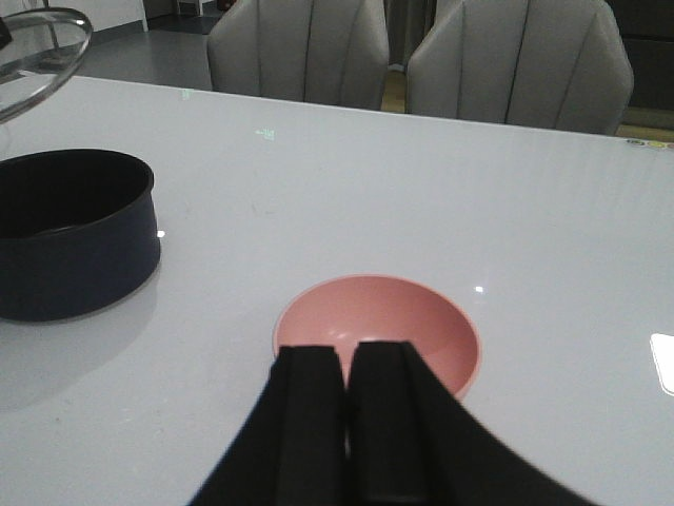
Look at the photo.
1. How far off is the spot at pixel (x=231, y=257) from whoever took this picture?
Approximately 20.1 inches.
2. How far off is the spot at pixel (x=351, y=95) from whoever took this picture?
Approximately 50.7 inches.
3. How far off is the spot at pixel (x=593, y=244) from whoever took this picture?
Approximately 21.6 inches.
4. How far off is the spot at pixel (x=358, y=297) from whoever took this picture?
Approximately 15.7 inches.
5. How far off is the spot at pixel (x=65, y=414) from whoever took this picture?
Approximately 13.8 inches.
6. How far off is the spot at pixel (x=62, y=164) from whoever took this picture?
Approximately 20.4 inches.
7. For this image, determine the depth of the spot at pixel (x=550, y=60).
The spot at pixel (x=550, y=60) sits about 45.3 inches away.
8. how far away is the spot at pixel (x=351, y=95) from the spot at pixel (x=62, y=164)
Somewhere around 34.6 inches.
